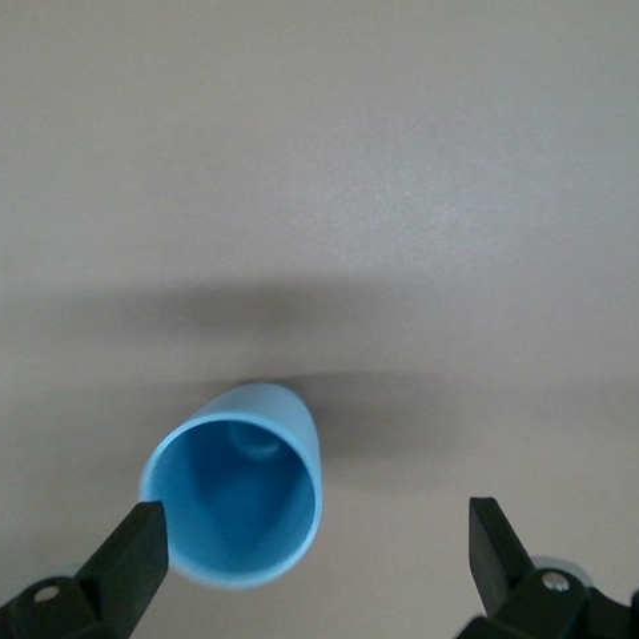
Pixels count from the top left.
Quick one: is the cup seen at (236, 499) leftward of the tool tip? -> Yes
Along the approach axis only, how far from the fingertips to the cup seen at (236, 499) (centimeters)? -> 10.7 cm
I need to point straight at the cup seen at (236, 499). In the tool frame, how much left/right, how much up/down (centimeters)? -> Left 5.0 cm, down 4.9 cm
